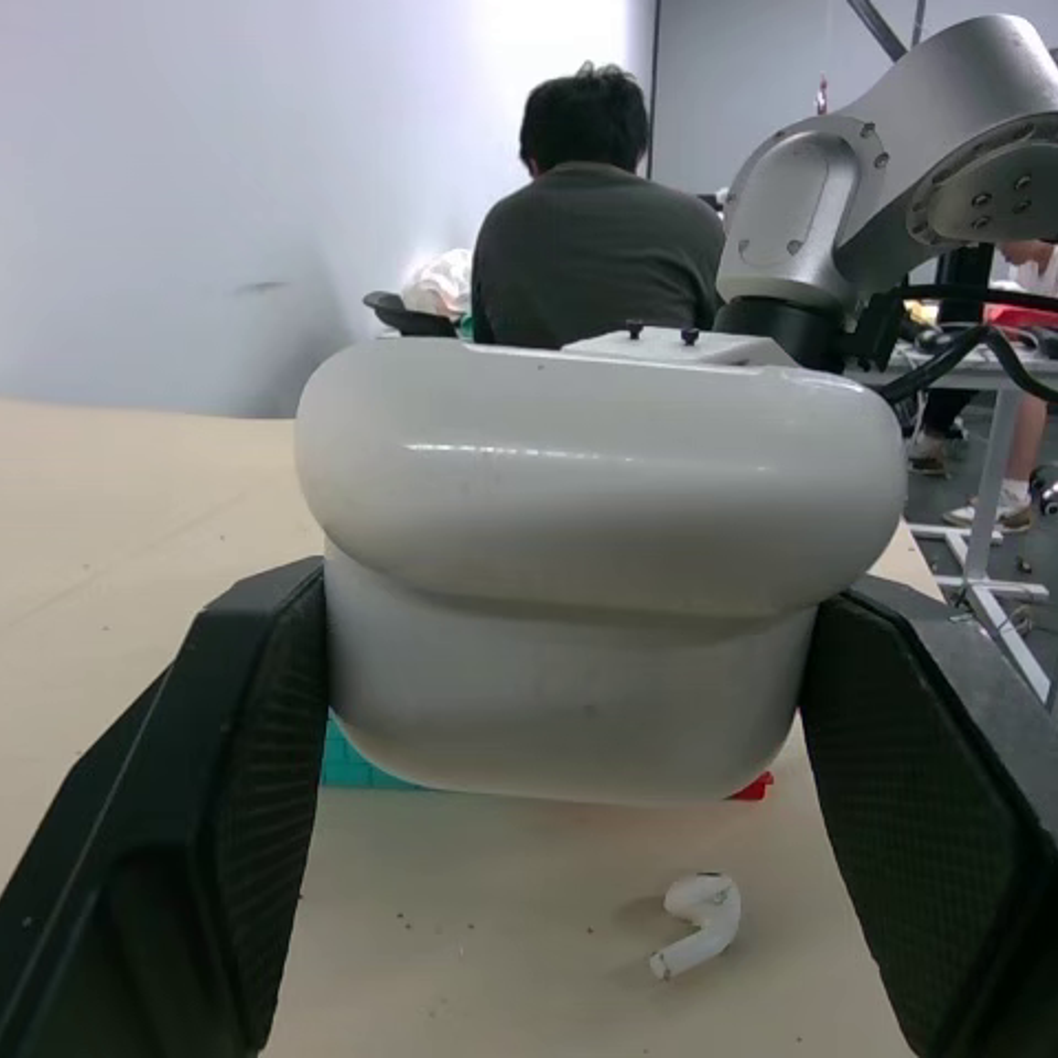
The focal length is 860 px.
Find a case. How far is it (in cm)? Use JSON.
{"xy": [602, 565], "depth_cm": 7.5}
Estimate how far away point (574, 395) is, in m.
0.076
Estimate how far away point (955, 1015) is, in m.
0.065
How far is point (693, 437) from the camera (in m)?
0.074
